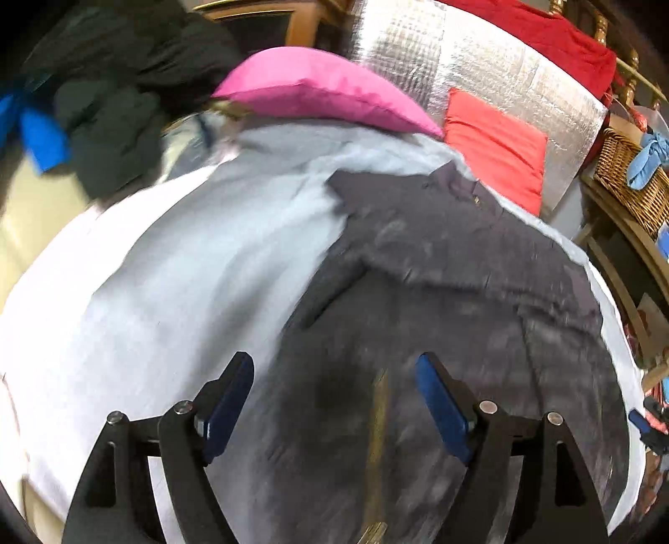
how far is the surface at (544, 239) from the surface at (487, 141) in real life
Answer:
Best guess: 42.8 centimetres.
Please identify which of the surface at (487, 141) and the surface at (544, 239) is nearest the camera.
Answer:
The surface at (544, 239) is nearer.
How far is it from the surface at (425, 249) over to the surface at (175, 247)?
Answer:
I'd say 28.4 centimetres.
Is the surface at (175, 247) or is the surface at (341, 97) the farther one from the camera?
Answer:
The surface at (341, 97), by depth.
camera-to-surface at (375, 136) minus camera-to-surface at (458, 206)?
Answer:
10.2 centimetres more distance.
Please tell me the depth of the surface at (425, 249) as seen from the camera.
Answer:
Approximately 26.8 centimetres.
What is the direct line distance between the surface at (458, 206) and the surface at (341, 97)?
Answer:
approx 27.0 centimetres
